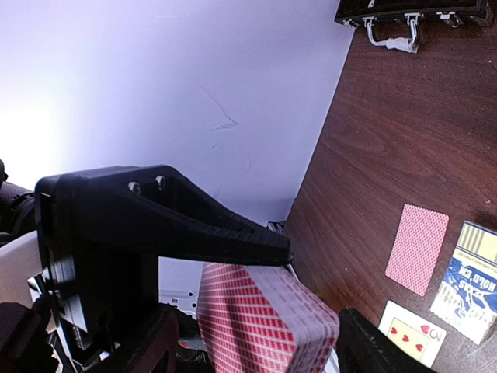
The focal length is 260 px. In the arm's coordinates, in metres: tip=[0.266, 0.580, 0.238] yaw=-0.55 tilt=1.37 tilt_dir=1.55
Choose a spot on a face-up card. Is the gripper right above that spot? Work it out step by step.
Face-up card: at (418, 337)
Spot straight below the gripper: (256, 325)
Gap right in the image ≈ -0.085 m, after correcting for the viewing angle (in raw pixels, the point is right of the landing spot)
Gap up in the image ≈ -0.024 m
Image right, in the arm's axes = (cos(yaw), sin(yaw)) = (cos(-0.55), sin(-0.55)) = (0.853, -0.523)
Image up, in the arm's axes = (-sin(yaw), cos(yaw)) = (0.523, 0.853)
Move = gap right * image right + gap up * image up = -0.085 * (0.853, -0.523) + (-0.024) * (0.523, 0.853) = (-0.085, 0.024) m
Goal = tip + move = (0.266, 0.580) + (-0.085, 0.024) = (0.181, 0.604) m
Length of the move = sqrt((-0.085)^2 + 0.024^2) = 0.088 m
Lined up (within 0.02 m)? 0.088 >= 0.02, so no
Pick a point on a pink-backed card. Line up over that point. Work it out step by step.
Pink-backed card: at (422, 231)
Spot straight below the gripper: (256, 325)
Gap right in the image ≈ -0.049 m, after correcting for the viewing angle (in raw pixels, the point is right of the landing spot)
Gap up in the image ≈ 0.086 m
Image right, in the arm's axes = (cos(yaw), sin(yaw)) = (cos(-0.55), sin(-0.55)) = (0.853, -0.523)
Image up, in the arm's axes = (-sin(yaw), cos(yaw)) = (0.523, 0.853)
Move = gap right * image right + gap up * image up = -0.049 * (0.853, -0.523) + 0.086 * (0.523, 0.853) = (0.003, 0.099) m
Goal = tip + move = (0.266, 0.580) + (0.003, 0.099) = (0.269, 0.679) m
Length of the move = sqrt(0.003^2 + 0.099^2) = 0.099 m
Lined up to begin with (within 0.02 m)? 0.099 >= 0.02, so no
